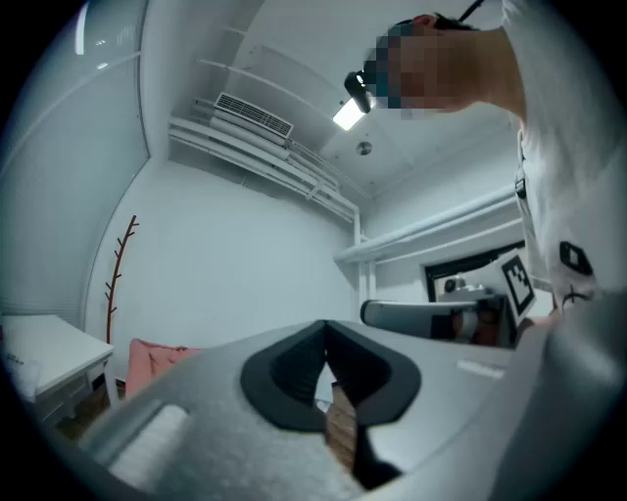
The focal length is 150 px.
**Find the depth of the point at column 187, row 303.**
About 110 cm from the camera.

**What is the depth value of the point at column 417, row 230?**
Its depth is about 135 cm.

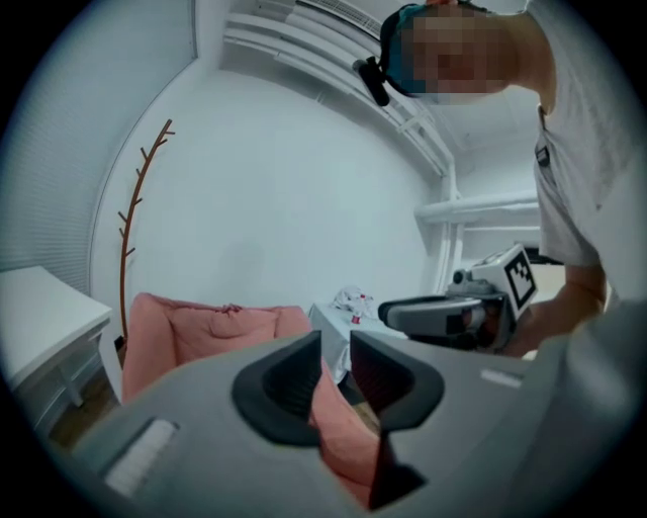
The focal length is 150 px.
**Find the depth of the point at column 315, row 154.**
About 116 cm from the camera.

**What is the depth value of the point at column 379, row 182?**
Its depth is about 150 cm.

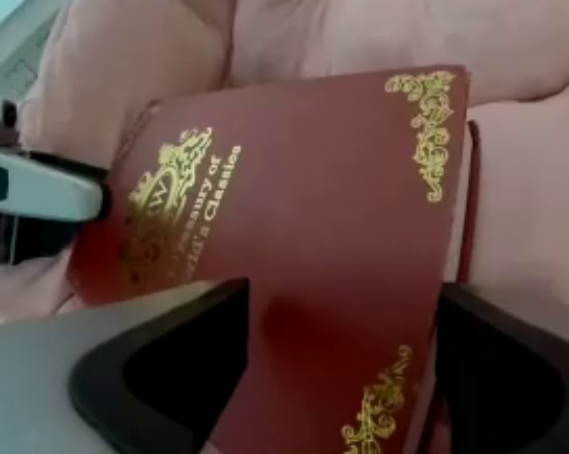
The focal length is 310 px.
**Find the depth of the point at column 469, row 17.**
About 15 cm from the camera.

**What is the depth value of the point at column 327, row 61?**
Its depth is about 25 cm.

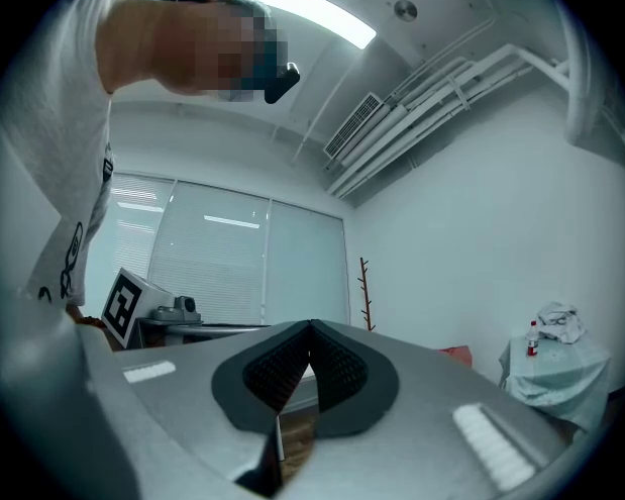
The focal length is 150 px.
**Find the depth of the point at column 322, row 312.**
About 164 cm from the camera.

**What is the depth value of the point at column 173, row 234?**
Its depth is about 109 cm.

